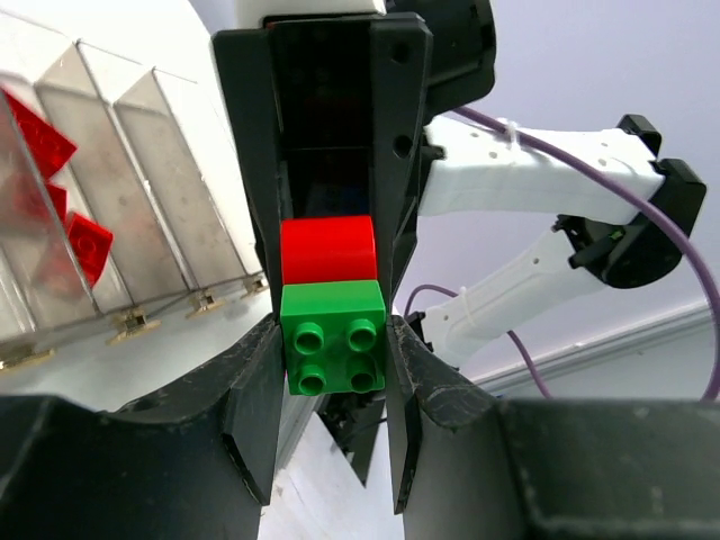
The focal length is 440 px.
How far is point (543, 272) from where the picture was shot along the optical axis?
424 mm

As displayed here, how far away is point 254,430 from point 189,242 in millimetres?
371

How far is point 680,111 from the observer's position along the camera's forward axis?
24.35 inches

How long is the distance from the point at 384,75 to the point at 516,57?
599 millimetres

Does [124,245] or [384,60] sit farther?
[124,245]

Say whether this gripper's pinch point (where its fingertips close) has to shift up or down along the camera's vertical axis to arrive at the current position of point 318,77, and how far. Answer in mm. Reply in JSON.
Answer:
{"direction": "up", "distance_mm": 95}

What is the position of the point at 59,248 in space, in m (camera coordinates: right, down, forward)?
(-0.181, -0.016, 0.271)

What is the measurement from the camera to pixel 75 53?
1.125 feet

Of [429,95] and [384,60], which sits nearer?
[384,60]

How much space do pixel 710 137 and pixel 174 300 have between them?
733 millimetres

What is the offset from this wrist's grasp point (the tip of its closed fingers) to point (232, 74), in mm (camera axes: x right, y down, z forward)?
(-39, -90, 12)

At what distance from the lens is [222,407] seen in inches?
2.94

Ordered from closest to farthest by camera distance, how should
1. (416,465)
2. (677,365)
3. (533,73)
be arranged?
1. (416,465)
2. (533,73)
3. (677,365)

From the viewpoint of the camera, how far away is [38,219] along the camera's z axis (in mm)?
274

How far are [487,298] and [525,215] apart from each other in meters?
0.351

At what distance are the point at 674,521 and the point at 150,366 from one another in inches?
14.92

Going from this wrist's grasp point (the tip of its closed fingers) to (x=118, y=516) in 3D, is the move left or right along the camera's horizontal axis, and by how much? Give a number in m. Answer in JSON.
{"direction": "left", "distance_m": 0.020}

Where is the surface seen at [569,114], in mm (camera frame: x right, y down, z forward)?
(328, -241, 658)

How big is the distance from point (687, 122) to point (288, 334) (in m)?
0.733

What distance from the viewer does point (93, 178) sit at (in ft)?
1.189

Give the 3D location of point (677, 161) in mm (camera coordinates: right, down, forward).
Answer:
(247, -85, 330)

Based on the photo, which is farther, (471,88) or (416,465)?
(471,88)

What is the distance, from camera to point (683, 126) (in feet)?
2.041

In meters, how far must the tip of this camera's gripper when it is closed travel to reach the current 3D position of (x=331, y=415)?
0.415

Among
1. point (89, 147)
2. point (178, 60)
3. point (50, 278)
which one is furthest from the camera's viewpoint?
point (178, 60)

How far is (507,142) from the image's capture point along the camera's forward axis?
32.1cm

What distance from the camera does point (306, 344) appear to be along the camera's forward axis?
0.134 meters
